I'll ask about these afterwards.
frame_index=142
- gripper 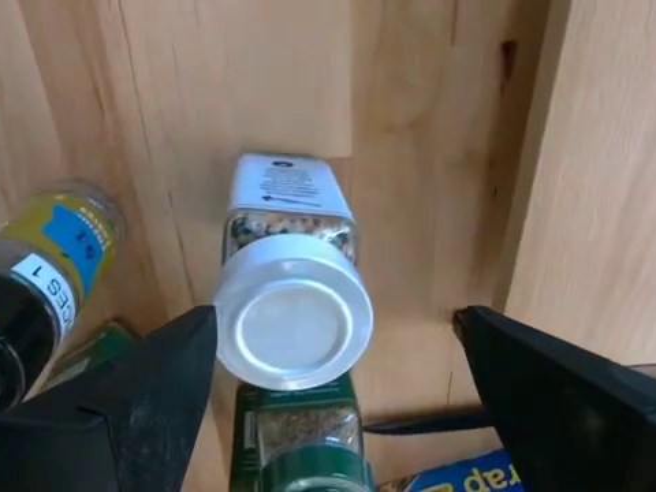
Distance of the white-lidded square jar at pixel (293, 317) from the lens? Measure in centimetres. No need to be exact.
12
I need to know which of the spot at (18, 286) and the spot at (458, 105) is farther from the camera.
spot at (458, 105)
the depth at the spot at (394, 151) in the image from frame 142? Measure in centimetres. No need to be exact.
21
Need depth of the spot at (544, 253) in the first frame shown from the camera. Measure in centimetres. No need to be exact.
20
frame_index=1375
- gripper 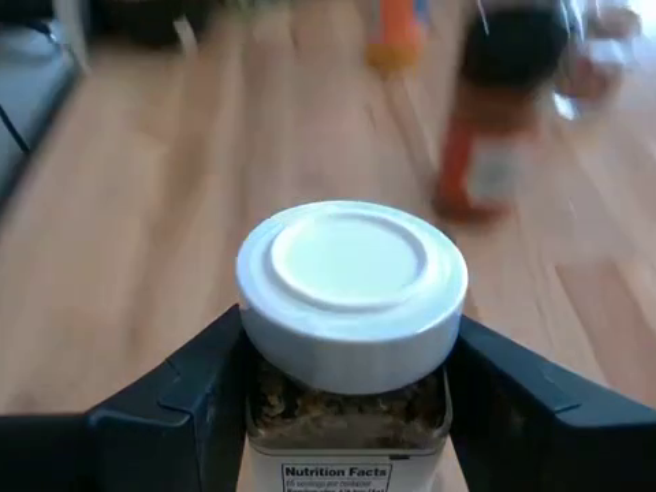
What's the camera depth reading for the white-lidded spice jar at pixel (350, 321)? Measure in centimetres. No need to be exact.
7
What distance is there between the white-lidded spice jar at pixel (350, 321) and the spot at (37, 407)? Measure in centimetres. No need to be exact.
19
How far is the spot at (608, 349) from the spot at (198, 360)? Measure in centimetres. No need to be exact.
20
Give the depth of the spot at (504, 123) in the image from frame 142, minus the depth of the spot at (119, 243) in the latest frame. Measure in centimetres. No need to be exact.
-4
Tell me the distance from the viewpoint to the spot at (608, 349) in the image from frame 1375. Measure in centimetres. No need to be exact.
20
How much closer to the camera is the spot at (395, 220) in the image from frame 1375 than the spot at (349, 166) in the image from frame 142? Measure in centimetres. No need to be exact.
12
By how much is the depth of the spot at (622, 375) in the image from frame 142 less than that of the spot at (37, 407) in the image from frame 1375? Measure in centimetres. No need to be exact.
12
